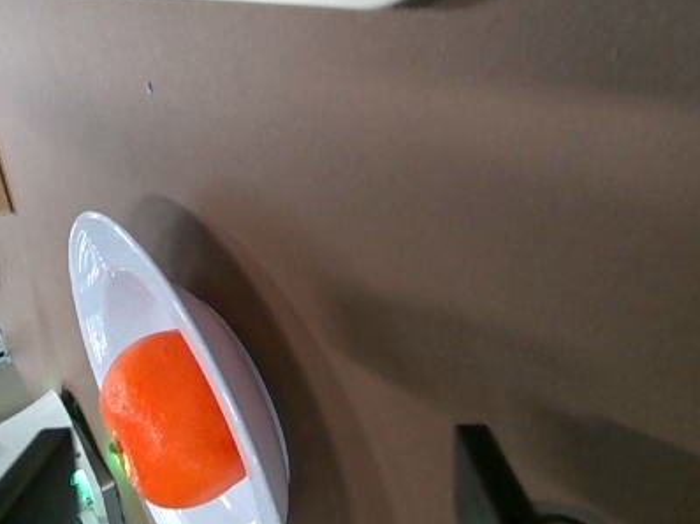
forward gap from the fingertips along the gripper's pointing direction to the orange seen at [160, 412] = 3.8 inches.
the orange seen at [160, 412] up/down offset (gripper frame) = Down 1.5 inches.
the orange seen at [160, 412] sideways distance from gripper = Left 1.9 inches.
